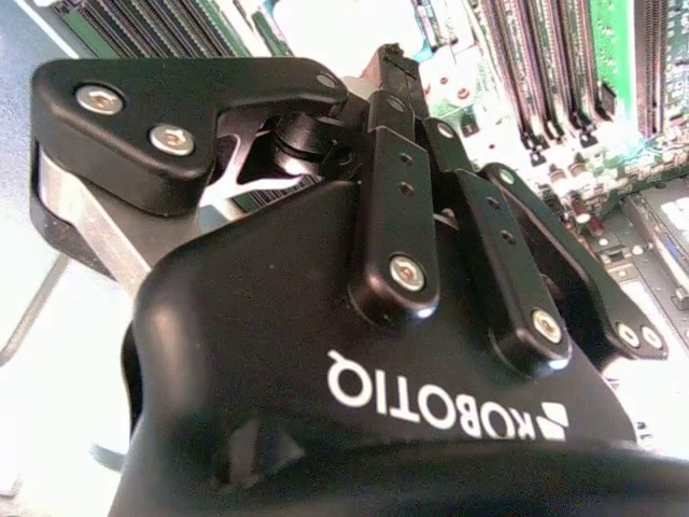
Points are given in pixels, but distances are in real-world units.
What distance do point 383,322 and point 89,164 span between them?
0.176ft

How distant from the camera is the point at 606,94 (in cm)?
19.6

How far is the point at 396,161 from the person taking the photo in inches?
3.51

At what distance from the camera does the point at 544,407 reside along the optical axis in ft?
0.22

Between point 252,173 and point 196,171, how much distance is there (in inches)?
1.65

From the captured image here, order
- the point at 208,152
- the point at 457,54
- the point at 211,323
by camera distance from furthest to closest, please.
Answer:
the point at 457,54
the point at 208,152
the point at 211,323

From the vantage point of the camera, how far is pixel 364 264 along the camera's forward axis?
0.07 metres

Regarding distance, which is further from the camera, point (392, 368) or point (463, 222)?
point (463, 222)

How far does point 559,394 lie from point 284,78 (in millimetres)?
87

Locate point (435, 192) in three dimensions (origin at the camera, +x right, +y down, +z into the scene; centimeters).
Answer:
(2.2, -1.6, 10.4)

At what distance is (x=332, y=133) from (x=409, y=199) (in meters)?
0.04

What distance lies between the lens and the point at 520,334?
68 millimetres

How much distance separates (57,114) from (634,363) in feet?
0.37

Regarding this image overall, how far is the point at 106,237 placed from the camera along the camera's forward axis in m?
0.07

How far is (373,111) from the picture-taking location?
0.357 ft

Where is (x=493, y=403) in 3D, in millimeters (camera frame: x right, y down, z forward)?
(22, 22, 64)

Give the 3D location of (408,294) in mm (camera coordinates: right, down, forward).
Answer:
(10, 5, 64)

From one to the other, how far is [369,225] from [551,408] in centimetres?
4.2

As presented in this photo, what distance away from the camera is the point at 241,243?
64 millimetres

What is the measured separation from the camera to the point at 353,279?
0.219 ft

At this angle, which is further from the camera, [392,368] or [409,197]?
[409,197]

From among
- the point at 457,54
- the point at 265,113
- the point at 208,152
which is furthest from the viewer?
the point at 457,54

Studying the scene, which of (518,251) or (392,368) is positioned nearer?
(392,368)
